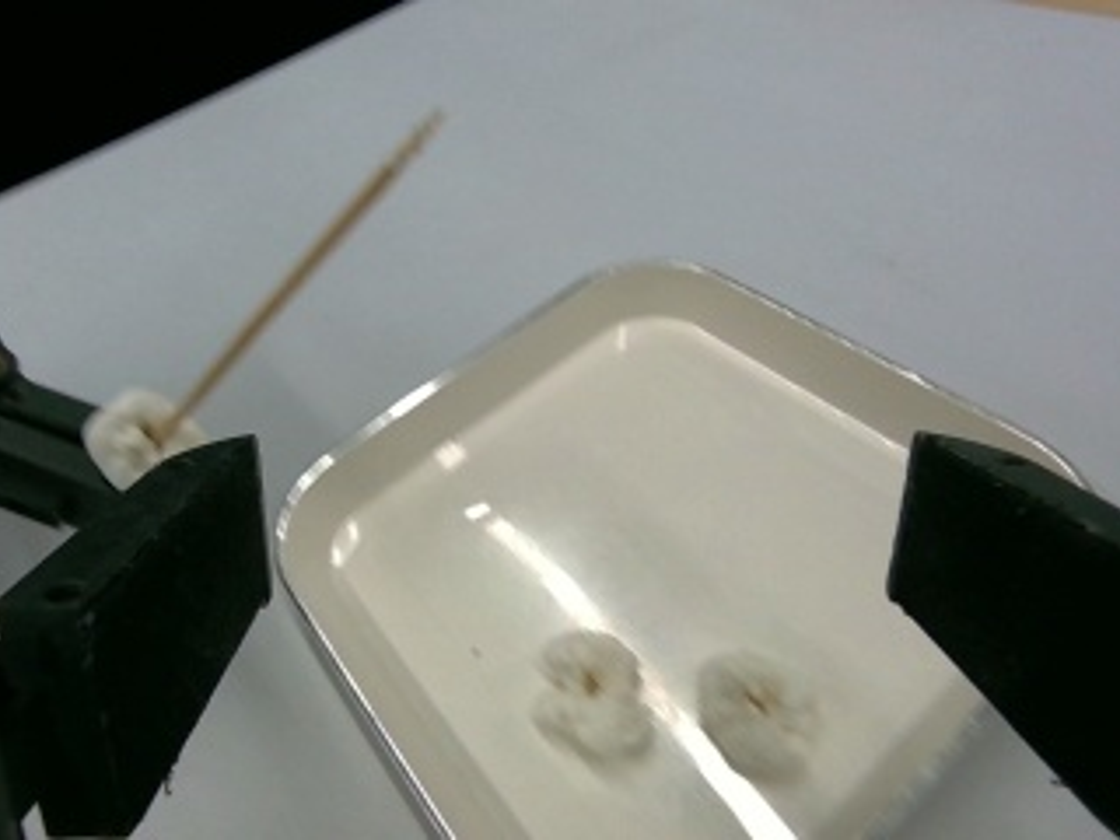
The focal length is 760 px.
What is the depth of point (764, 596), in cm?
17.5
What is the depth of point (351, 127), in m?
0.39
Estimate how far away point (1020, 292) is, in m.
0.22
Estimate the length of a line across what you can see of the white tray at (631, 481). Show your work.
Real size ~ 15.6 cm
Edge pixels: (354, 441), (958, 743)
Size in pixels = sqrt((958 - 354)**2 + (743 - 441)**2) = 675 px
